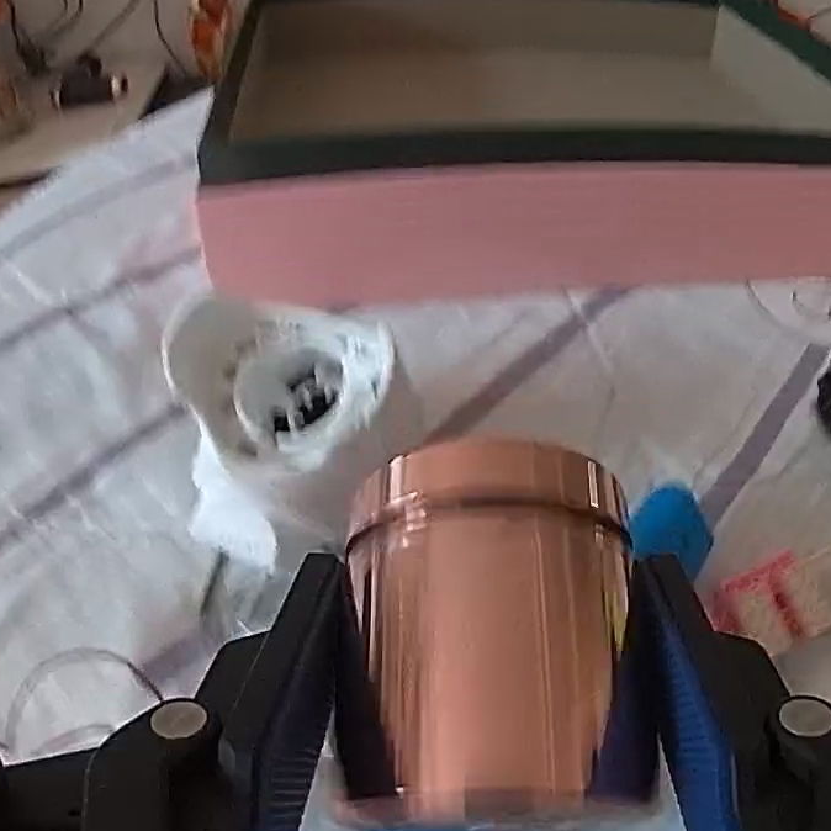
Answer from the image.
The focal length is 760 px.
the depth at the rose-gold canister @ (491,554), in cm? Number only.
9.4
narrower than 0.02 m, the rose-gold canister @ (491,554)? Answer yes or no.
No.
